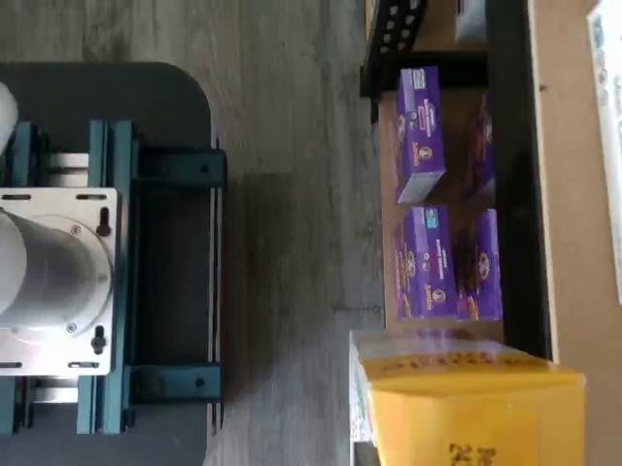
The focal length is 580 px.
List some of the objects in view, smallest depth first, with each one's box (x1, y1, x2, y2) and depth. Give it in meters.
- black metal shelf: [361, 0, 552, 359], 0.327 m
- purple box: [394, 207, 457, 318], 0.723 m
- purple box: [396, 67, 446, 203], 0.748 m
- purple box: [454, 210, 502, 320], 0.780 m
- purple box: [465, 95, 495, 199], 0.844 m

